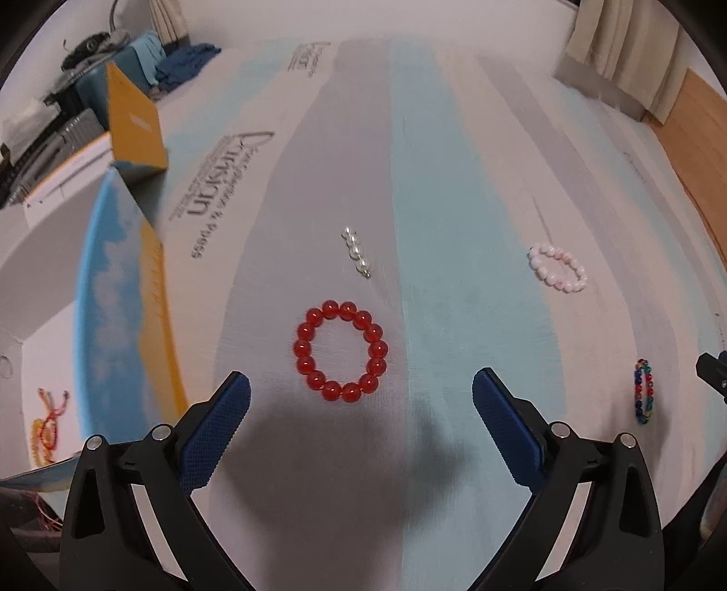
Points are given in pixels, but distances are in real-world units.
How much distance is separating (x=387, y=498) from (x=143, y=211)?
0.43 m

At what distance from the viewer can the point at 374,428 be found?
182 millimetres

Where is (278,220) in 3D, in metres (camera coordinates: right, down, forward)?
(-0.084, -0.081, 0.271)

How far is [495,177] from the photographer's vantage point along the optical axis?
330 mm

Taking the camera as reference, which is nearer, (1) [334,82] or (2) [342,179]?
(2) [342,179]

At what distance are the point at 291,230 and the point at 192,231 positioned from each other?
0.12 m

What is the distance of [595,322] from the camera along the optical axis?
22.2cm

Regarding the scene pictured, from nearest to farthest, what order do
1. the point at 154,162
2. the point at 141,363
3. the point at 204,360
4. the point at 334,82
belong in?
the point at 141,363, the point at 204,360, the point at 154,162, the point at 334,82

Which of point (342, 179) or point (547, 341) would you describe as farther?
point (342, 179)

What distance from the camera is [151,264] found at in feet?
0.69

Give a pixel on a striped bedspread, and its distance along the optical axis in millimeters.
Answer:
[455,191], 306 millimeters

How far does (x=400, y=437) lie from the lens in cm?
17.9

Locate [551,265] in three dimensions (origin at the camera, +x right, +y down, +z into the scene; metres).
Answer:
(0.205, -0.036, 0.249)

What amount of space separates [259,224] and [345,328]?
0.14 metres

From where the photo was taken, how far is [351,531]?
0.14m

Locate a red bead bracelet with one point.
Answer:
[341,350]

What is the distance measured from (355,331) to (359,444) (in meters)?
0.09

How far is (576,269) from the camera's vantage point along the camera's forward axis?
0.25m

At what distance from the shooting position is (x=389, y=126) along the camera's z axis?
383mm

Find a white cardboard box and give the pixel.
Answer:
(41, 291)
